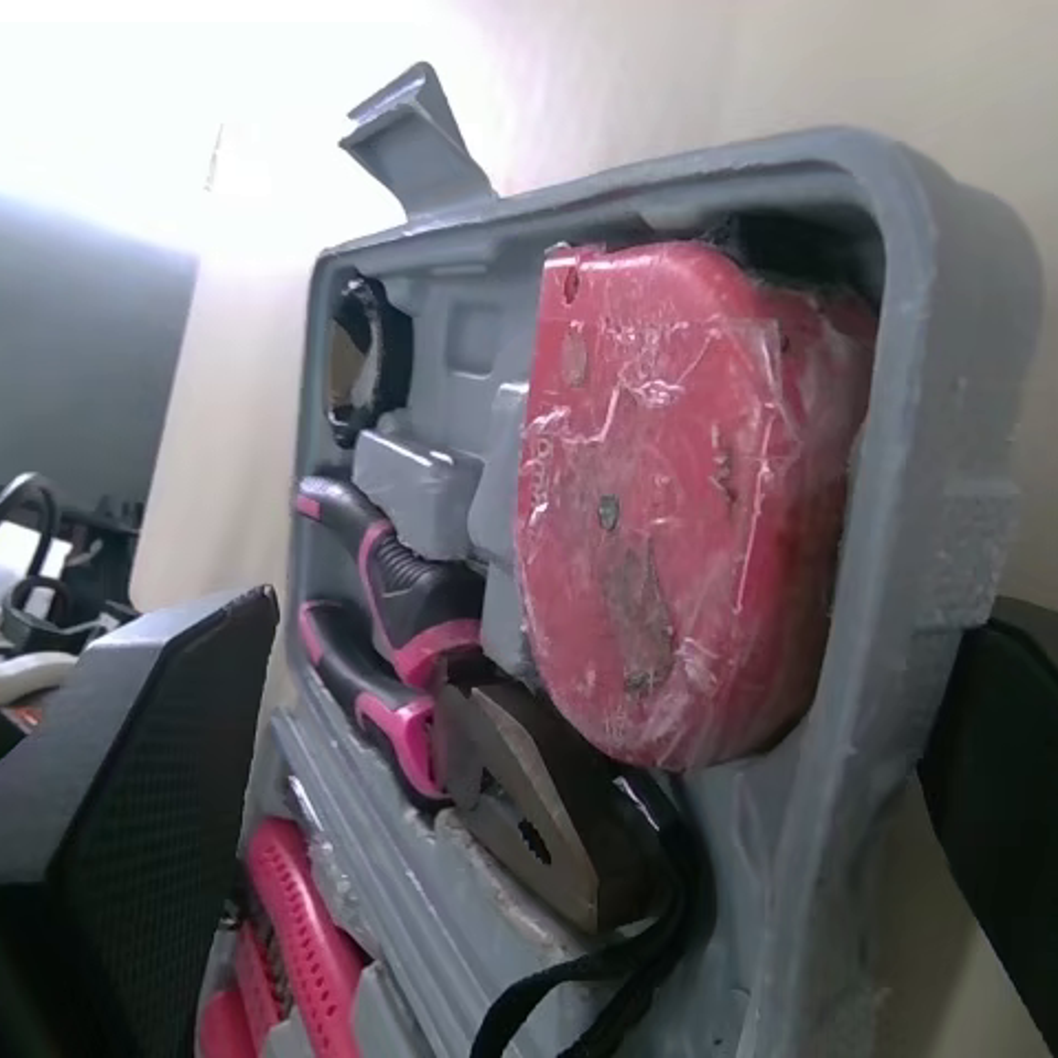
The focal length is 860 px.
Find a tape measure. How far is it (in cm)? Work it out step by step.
Pixel: (671, 497)
Endpoints: (649, 764), (717, 249)
Apparent span = sqrt((717 - 649)^2 + (764 - 249)^2) = 519 px
Real span ≈ 5.4 cm
Distance from the camera = focal length * real span / apparent span = 860 * 5.4 / 519 = 8.9 cm
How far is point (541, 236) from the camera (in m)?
0.13
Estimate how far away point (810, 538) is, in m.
0.08
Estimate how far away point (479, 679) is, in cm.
14.7
